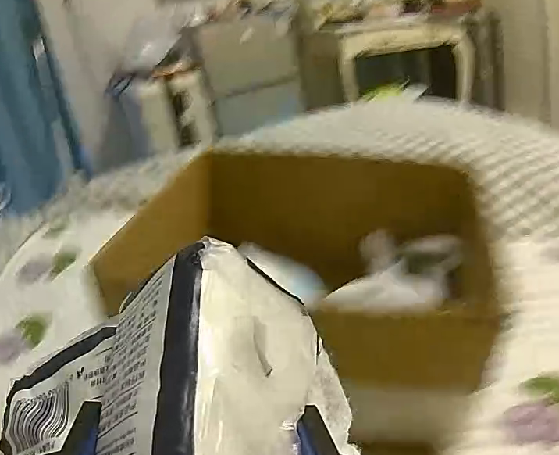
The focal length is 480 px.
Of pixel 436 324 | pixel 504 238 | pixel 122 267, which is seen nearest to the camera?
pixel 436 324

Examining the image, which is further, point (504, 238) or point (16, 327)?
point (504, 238)

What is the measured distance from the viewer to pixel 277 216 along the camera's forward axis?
1.296ft

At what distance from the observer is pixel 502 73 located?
2.371 metres

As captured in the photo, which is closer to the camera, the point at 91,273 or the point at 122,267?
the point at 91,273

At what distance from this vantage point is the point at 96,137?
206.6cm

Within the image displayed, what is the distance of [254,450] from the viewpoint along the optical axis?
8.1 cm

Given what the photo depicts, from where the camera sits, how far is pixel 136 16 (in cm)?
194.2

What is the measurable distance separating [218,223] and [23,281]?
20.7 centimetres

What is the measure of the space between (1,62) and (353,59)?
155.2 cm

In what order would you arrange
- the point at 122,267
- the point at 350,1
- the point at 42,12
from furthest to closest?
the point at 350,1 > the point at 42,12 > the point at 122,267

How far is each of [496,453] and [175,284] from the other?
0.240m

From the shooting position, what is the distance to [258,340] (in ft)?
0.326

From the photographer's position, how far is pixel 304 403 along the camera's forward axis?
0.101 meters

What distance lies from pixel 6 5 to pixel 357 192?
2.080 meters

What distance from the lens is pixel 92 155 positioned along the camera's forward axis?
208.8cm

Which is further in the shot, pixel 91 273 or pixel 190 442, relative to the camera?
pixel 91 273

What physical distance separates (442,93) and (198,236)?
241.6cm

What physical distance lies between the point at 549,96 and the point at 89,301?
8.564ft

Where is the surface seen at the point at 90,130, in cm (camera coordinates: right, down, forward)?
(-84.2, -45.7, 204.3)

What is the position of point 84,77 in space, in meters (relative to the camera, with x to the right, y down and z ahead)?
(-0.837, -0.694, 1.953)

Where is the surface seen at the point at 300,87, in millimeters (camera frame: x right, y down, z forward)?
(102, -607, 2033)

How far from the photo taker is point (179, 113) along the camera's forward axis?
70.09 inches
